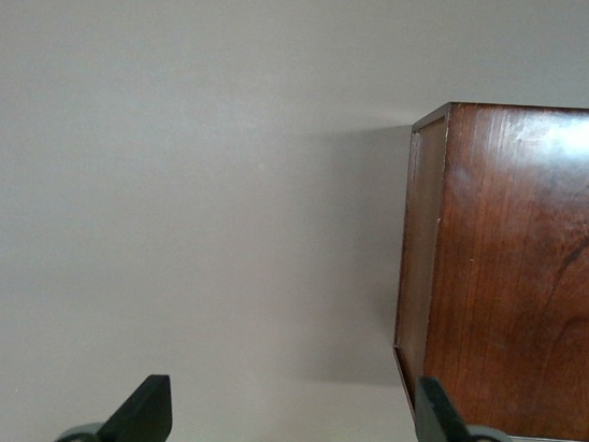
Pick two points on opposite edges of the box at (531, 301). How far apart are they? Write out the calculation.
Real size ~ 33.9 cm
Opposite edges: (525, 436), (541, 107)
Size in pixels = sqrt((541 - 525)**2 + (436 - 107)**2) = 329 px
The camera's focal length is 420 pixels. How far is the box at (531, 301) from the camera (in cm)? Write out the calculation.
Depth = focal length * real size / size in pixels = 420 * 33.9 / 329 = 43.3 cm
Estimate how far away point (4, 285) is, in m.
0.670
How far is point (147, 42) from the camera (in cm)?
59.7
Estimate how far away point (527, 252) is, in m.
0.411
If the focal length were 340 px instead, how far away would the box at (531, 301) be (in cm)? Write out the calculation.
Depth = focal length * real size / size in pixels = 340 * 33.9 / 329 = 35.0 cm
